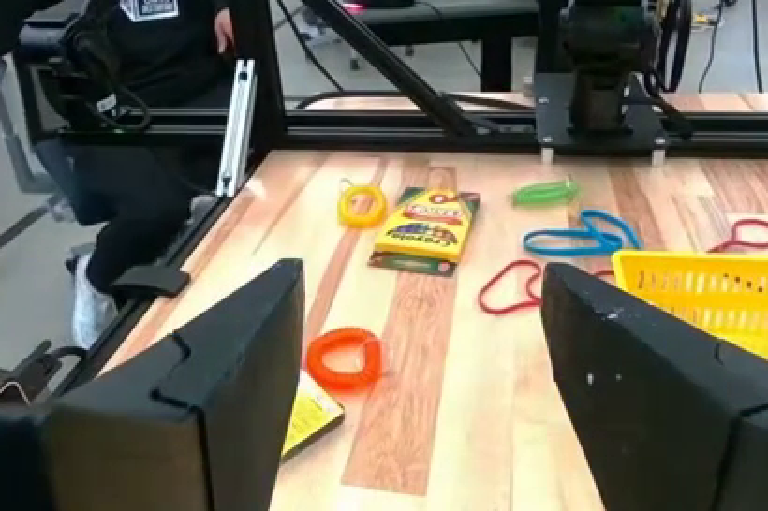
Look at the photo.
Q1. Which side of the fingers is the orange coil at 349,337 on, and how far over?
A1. Probably 2.4 centimetres left.

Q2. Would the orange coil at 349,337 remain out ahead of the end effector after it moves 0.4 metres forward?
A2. no

